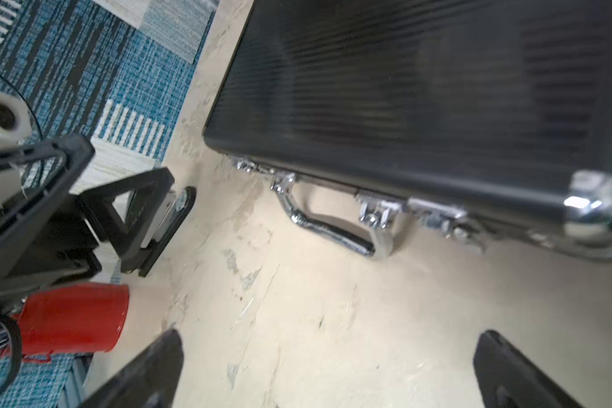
How far vertically does the chrome corner cap at (604, 197) sit from the gripper's forward line, in the gripper's own frame, in m? Digits only. Count up as positive.
0.047
How far away does the chrome corner cap at (604, 197) sit from the point where this was shot, in m? Digits only.
0.083
How far must I translate sideways so my jaws align with the chrome corner cap at (604, 197), in m? Digits only. Positive means right.
0.075
